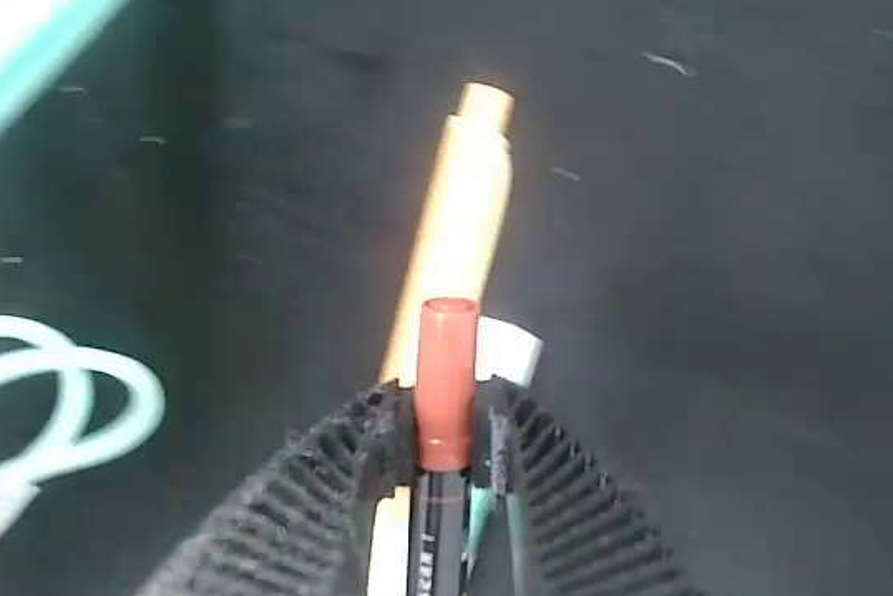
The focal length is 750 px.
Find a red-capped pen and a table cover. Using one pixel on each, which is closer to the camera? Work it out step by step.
Red-capped pen: at (444, 356), depth ≈ 12.9 cm
Table cover: at (767, 165), depth ≈ 21.4 cm
Comparison: 12.9 < 21.4
Closer to the camera: red-capped pen
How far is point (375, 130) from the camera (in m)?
0.205
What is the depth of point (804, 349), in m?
0.217
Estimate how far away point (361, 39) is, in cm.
20.4
